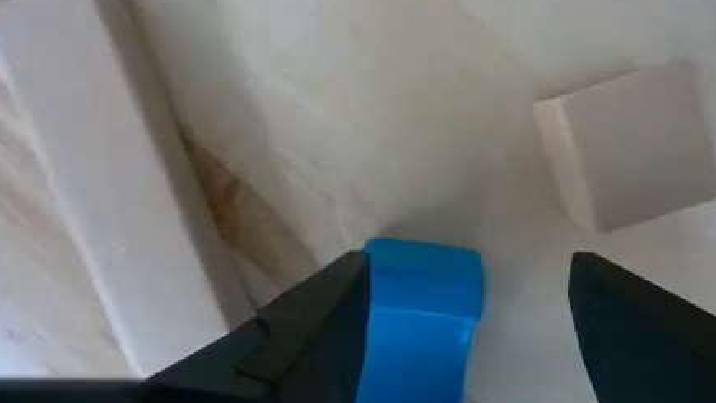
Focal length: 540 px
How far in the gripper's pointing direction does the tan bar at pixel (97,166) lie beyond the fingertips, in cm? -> 2.7 cm
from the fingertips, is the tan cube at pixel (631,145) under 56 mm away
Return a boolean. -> True
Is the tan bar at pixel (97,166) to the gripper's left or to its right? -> Left
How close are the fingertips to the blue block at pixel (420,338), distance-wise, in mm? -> 19 mm
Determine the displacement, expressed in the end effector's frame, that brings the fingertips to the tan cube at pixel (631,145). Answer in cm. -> 3.1 cm to the right; 2.6 cm up; 1.0 cm forward
